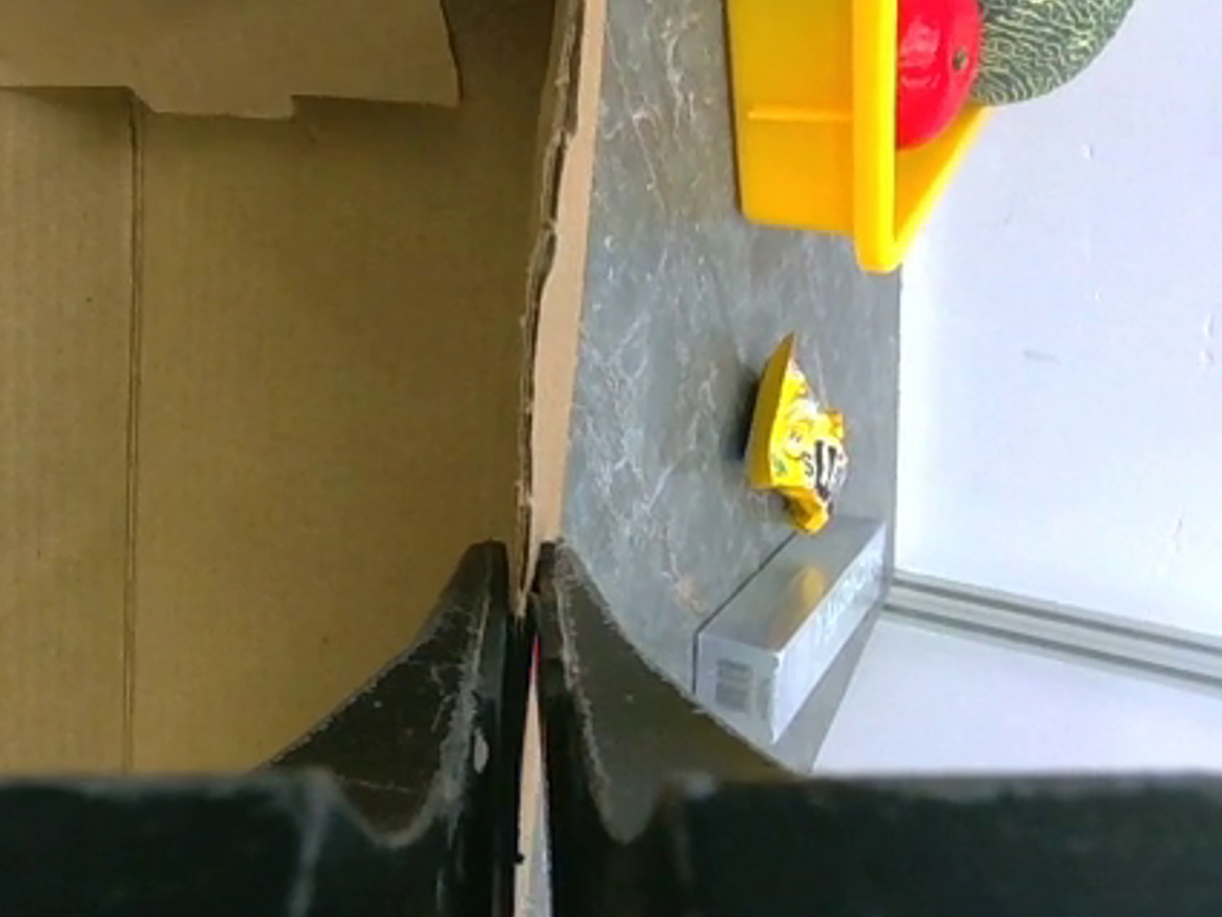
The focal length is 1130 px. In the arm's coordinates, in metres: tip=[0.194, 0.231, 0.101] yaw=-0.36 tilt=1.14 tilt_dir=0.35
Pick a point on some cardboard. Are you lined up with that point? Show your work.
Cardboard: at (70, 429)
Where the gripper would land if it went straight down: (75, 481)
Gap right in the picture: about 0.000 m
Gap up in the picture: about 0.009 m
Picture right, in the arm's axes = (cos(yaw), sin(yaw)) = (cos(-0.36), sin(-0.36)) = (0.936, -0.352)
Picture up, in the arm's axes = (-sin(yaw), cos(yaw)) = (0.352, 0.936)
Move = gap right * picture right + gap up * picture up = 0.000 * (0.936, -0.352) + 0.009 * (0.352, 0.936) = (0.003, 0.008) m
Target = tip + move = (0.194, 0.231) + (0.003, 0.008) = (0.197, 0.239) m
Length of the move = sqrt(0.003^2 + 0.008^2) = 0.009 m
Lined up (within 0.02 m)? 0.009 < 0.02, so yes
